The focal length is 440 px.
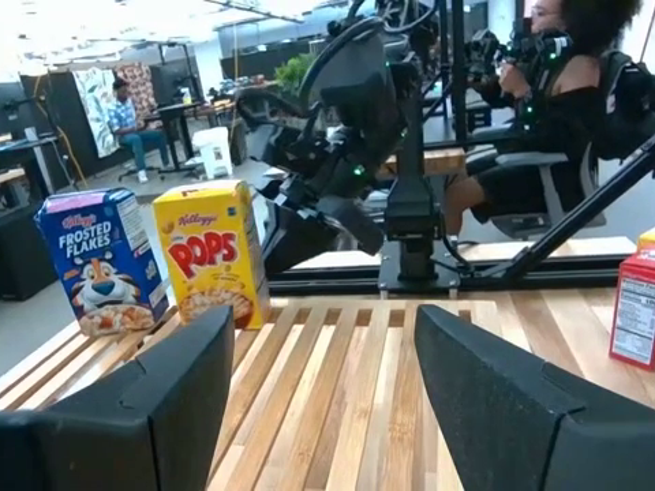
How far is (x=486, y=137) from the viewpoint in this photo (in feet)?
6.815

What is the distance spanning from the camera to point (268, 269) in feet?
1.368

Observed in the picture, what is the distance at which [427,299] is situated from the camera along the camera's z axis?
2.356 ft

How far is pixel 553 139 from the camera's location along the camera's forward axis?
1997 mm

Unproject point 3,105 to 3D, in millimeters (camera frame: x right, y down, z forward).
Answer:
(-2988, -1293, 3813)

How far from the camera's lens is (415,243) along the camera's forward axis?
71.0 cm

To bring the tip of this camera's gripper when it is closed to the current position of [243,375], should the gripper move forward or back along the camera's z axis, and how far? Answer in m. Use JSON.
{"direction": "forward", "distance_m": 0.212}

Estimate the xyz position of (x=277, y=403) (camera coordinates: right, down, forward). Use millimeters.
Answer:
(-34, 105, 293)

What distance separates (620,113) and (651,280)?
2.038 metres

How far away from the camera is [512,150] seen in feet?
6.835

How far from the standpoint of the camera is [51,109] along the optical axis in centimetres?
409.7

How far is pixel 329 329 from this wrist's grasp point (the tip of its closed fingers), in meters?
0.264

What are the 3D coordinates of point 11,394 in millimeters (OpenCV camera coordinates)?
(-248, 117, 323)

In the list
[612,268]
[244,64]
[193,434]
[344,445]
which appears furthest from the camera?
[244,64]

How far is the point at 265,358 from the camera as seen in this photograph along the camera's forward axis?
1.120 ft

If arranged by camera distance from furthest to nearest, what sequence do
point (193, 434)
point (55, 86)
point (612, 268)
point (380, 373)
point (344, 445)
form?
1. point (55, 86)
2. point (612, 268)
3. point (380, 373)
4. point (344, 445)
5. point (193, 434)

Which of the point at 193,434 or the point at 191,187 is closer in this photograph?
the point at 193,434

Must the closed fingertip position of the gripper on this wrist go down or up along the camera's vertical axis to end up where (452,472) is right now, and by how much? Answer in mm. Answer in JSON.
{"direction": "down", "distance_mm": 98}

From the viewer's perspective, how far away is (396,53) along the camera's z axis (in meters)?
0.441

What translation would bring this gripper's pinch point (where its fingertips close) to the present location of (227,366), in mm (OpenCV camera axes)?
(-23, 6, -16)

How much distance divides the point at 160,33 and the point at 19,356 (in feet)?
13.206

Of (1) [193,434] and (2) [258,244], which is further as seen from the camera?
(2) [258,244]

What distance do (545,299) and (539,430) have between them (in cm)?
68.5

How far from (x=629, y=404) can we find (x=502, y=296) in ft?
2.231

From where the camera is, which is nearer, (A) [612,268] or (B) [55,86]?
(A) [612,268]

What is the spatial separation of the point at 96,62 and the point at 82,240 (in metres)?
5.365

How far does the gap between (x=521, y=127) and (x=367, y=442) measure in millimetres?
2045
